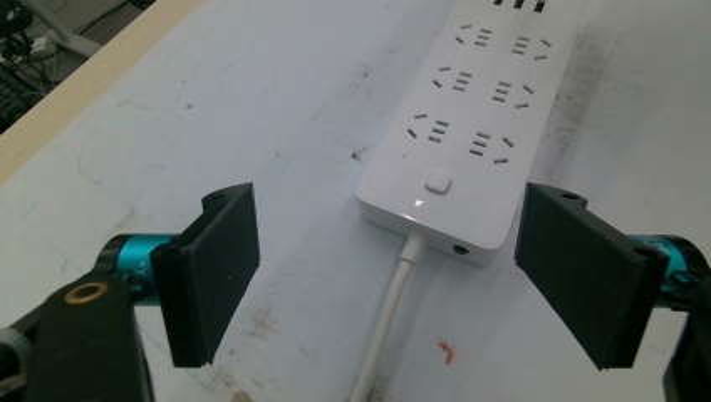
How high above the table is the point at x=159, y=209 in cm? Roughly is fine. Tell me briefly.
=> Its height is 0 centimetres.
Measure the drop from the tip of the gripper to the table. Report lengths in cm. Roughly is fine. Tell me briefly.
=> I'd estimate 11 centimetres.
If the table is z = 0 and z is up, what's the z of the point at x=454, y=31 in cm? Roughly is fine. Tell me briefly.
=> Its height is 3 centimetres.
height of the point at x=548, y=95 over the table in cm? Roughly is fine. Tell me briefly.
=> It's 3 centimetres up.
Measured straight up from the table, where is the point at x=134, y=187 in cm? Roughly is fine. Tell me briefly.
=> It's 0 centimetres up.
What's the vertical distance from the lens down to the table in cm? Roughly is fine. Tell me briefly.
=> The camera is at 21 centimetres.
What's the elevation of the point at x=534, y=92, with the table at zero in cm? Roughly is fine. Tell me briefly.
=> It's 3 centimetres up.
